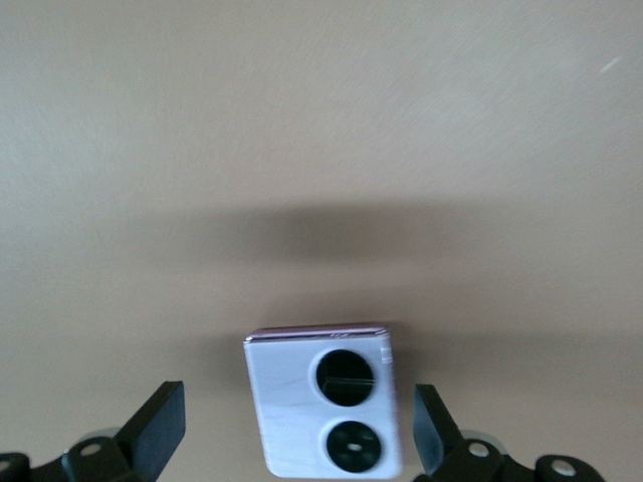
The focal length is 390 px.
Q: Where along the depth axis is the surface at x=541, y=163, counting from the camera? In inches, please. Format: JSON
A: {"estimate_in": 6.8}
Q: The phone near x=324, y=403 is how far from the camera? In inches, please. Format: JSON
A: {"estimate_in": 7.8}
Q: Tell me: the surface at x=165, y=420 or the surface at x=521, y=46, which is nearer the camera? Format: JSON
A: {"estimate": "surface at x=165, y=420"}
Q: The surface at x=352, y=201 — depth? In inches, please. Format: JSON
A: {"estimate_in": 7.5}
Q: Could you check if the surface at x=435, y=239 is closer to the camera than 9.4 inches? Format: JSON
A: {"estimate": true}
Q: How far off is the surface at x=376, y=352 from whoever took this picture? In inches, please. Format: JSON
A: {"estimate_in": 7.3}
Q: The surface at x=352, y=201 is how far from the phone near x=324, y=403? In inches, please. Format: JSON
A: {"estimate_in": 4.1}
Q: Between the surface at x=521, y=46 and the surface at x=269, y=449, how far is it? In inches, please. Format: JSON
A: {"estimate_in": 9.0}
